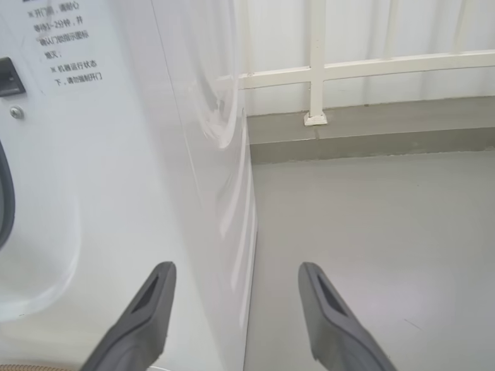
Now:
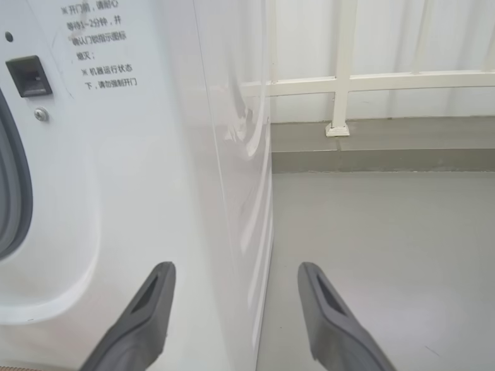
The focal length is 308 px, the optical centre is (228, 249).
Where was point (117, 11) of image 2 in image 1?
[79, 12]
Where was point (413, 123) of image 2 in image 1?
[389, 108]
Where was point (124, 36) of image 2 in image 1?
[86, 34]
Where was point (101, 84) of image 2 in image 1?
[69, 80]
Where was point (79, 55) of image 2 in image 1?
[47, 54]
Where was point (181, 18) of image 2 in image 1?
[140, 16]
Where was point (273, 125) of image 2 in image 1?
[250, 117]
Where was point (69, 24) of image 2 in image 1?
[36, 27]
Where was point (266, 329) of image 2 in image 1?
[254, 315]
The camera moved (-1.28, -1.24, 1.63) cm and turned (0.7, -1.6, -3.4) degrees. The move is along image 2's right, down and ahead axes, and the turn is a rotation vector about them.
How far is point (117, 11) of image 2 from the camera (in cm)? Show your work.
Same point in image 1: (79, 12)
Lens distortion: too large to triangulate
Depth by eye ≈ 13.8 cm
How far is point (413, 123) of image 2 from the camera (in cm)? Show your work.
Same point in image 1: (389, 108)
Lens distortion: small
With the camera's turn undone = (389, 108) rotated by (-0.7, 1.6, 3.4) degrees = (407, 121)
Shift in x = 407 - 413 = -6 px, too small to triangulate
Depth by eye ≈ 108.9 cm
